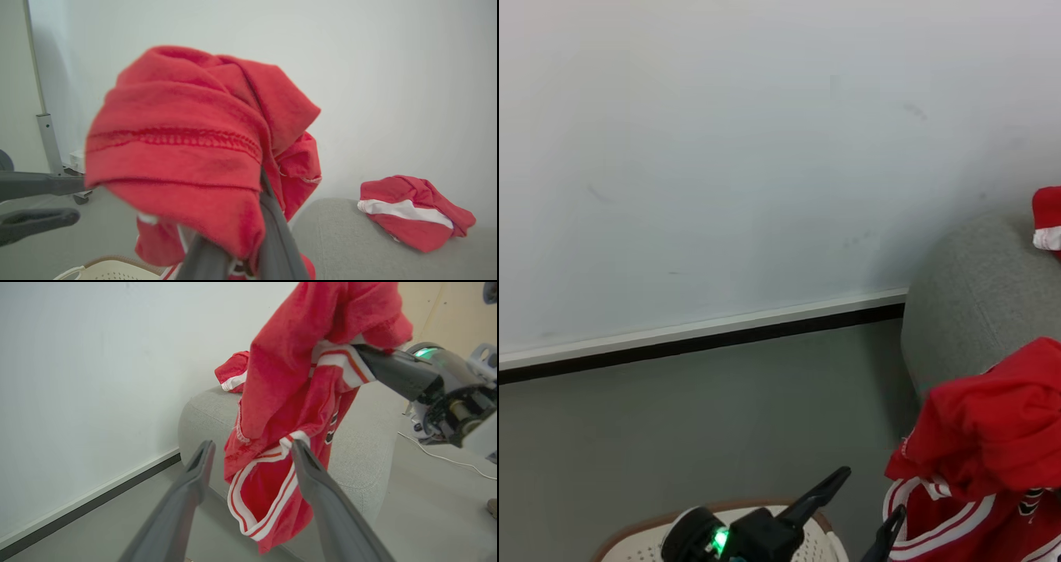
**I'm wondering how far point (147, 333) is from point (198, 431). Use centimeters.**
Point (147, 333) lies at a distance from point (198, 431) of about 31.1 cm.

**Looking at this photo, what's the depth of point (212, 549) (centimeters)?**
Point (212, 549) is at a depth of 53.8 cm.

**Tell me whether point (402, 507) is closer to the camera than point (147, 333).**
No.

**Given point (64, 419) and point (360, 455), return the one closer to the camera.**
Between point (64, 419) and point (360, 455), the one more in the foreground is point (360, 455).

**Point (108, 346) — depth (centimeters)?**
The distance from the camera to point (108, 346) is 46.6 cm.

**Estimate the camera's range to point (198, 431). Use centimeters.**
Point (198, 431) sits 52.3 cm from the camera.

